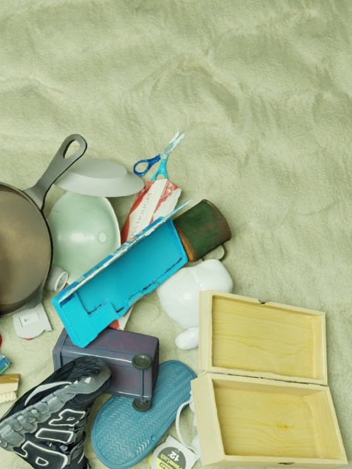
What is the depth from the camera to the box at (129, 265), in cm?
92.0
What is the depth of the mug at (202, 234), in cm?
104.0
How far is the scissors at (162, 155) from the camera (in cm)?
111.6
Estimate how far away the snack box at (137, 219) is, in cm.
102.9
